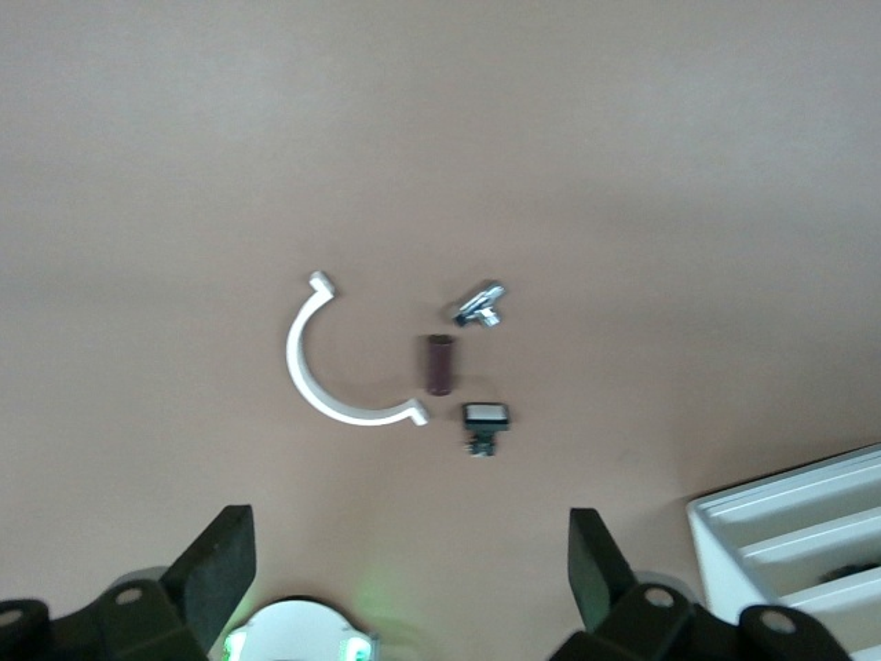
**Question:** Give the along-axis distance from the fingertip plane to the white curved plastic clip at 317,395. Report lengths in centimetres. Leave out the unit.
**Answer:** 41.5

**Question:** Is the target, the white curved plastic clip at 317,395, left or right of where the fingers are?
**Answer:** left

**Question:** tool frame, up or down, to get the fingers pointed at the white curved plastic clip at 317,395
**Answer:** down

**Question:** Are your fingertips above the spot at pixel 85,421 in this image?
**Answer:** no

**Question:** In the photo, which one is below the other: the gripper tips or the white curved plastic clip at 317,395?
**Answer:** the gripper tips

